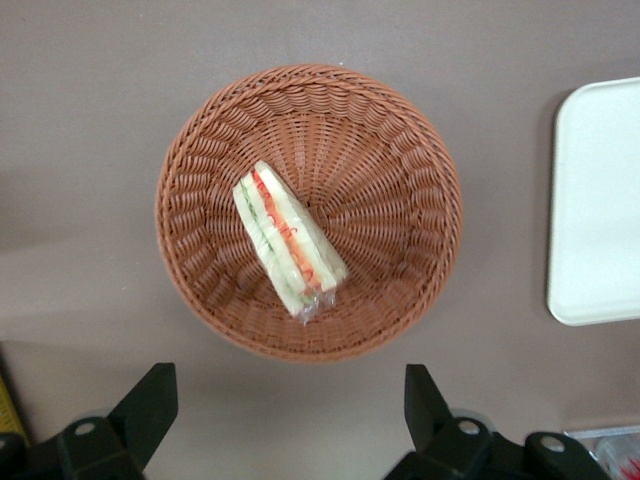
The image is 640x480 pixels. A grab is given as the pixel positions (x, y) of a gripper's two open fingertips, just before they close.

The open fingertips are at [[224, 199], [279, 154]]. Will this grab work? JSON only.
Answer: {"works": false, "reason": "off_balance"}

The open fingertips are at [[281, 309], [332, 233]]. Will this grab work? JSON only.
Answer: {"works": true}

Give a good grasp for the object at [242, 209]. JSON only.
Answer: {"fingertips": [[252, 284], [335, 229]]}

